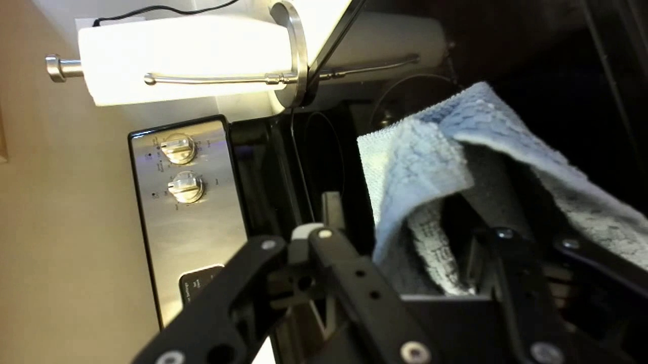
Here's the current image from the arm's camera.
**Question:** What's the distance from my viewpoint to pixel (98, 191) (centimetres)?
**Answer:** Pixel (98, 191) sits about 65.0 centimetres away.

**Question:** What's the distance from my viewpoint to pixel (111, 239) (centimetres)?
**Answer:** Pixel (111, 239) sits about 63.8 centimetres away.

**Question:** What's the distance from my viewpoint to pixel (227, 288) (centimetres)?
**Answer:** Pixel (227, 288) sits about 9.8 centimetres away.

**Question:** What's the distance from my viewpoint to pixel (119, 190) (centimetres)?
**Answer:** Pixel (119, 190) sits about 65.9 centimetres away.

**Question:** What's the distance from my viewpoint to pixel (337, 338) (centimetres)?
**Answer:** Pixel (337, 338) sits about 8.6 centimetres away.

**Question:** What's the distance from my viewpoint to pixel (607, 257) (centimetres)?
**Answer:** Pixel (607, 257) sits about 11.3 centimetres away.

